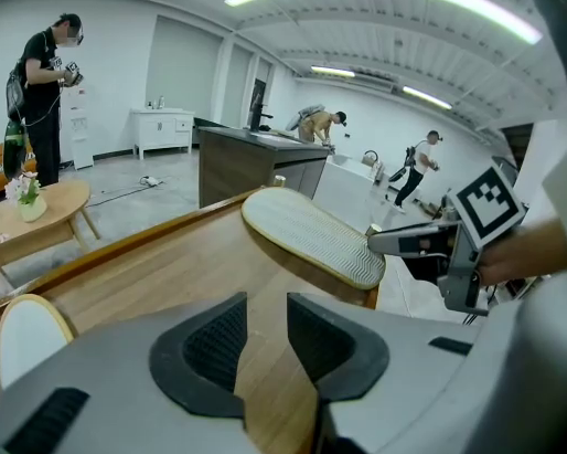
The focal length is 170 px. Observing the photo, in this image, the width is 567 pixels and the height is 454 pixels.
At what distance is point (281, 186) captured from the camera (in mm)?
375

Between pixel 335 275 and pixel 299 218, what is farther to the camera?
pixel 299 218

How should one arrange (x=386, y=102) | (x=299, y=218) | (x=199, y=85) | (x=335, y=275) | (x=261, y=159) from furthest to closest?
(x=386, y=102) → (x=199, y=85) → (x=261, y=159) → (x=299, y=218) → (x=335, y=275)

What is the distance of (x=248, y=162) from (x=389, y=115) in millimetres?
5553

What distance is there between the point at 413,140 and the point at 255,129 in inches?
209.17

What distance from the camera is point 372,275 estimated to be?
0.23m

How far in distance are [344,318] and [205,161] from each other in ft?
2.96

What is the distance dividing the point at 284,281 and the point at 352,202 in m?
1.92

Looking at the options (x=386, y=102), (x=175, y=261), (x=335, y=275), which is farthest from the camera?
(x=386, y=102)

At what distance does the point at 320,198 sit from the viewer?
2.05m

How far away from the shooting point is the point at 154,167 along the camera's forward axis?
6.120ft

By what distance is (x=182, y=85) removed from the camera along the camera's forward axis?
2175 mm

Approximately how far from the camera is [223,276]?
19.5 centimetres

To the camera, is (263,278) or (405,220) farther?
(405,220)

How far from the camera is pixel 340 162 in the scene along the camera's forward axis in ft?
8.48

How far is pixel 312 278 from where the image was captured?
240mm

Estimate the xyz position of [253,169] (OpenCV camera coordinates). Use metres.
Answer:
(-0.120, -0.231, 0.637)

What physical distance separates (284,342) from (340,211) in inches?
79.31

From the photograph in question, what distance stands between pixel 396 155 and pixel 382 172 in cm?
88.6

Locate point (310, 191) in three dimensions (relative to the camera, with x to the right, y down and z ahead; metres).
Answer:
(0.204, -0.261, 1.225)

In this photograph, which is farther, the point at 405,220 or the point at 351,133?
the point at 351,133

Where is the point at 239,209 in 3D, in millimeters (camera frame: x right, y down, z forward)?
(-82, -33, 307)

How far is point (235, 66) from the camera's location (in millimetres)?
2810
